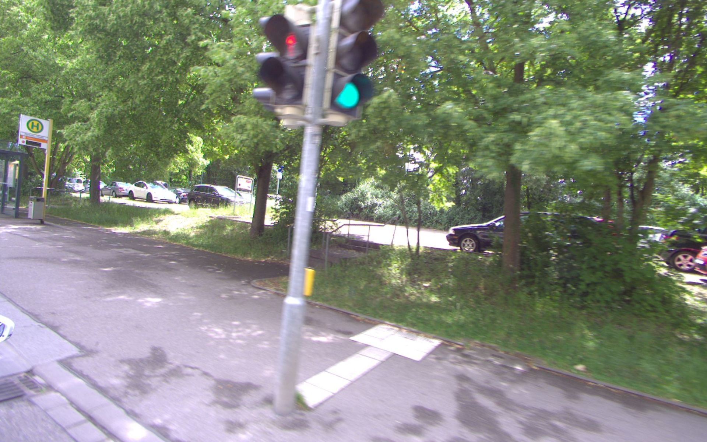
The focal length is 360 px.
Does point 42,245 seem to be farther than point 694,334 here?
Yes

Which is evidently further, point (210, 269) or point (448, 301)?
point (210, 269)

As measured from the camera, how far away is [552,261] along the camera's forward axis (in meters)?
7.85

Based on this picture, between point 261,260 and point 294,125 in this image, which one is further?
point 261,260

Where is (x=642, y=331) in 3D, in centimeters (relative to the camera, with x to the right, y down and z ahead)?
(470, 159, 595)

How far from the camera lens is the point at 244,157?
28.9 feet

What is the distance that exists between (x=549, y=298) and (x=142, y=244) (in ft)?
34.2

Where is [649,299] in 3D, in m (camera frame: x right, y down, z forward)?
(4.83, 1.08, 5.96)

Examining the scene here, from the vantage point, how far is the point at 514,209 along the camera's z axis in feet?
25.9

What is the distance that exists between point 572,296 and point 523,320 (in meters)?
1.68

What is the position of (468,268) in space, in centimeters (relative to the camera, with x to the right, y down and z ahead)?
(279, 89, 890)

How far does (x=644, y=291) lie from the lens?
21.7 feet

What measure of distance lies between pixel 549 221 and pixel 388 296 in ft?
15.1

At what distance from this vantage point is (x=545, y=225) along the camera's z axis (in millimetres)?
8626

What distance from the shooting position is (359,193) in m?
31.3

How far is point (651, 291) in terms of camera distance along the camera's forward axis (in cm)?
701

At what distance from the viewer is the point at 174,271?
7.03 meters

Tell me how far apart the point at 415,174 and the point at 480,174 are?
1.84 metres

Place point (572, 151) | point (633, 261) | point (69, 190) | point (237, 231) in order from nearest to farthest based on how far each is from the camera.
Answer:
point (572, 151) < point (633, 261) < point (237, 231) < point (69, 190)

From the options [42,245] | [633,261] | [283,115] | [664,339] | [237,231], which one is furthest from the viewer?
[237,231]

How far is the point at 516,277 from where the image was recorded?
7.79 meters

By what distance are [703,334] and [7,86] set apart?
22.2 metres

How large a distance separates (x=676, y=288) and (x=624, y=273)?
1.02 metres
